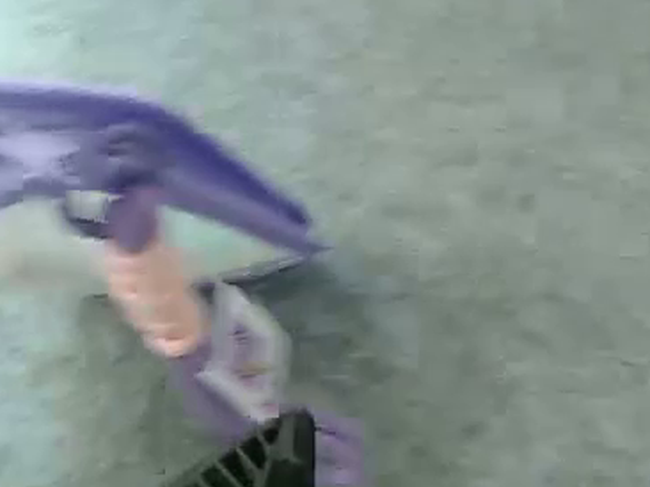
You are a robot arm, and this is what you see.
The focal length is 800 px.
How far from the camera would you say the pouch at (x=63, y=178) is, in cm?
16.7 cm
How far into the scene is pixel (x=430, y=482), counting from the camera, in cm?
28.7 cm
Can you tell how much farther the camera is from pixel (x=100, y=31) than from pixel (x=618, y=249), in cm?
12.4 cm
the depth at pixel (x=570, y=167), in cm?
35.6 cm
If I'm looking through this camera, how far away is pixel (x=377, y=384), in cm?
31.3 cm
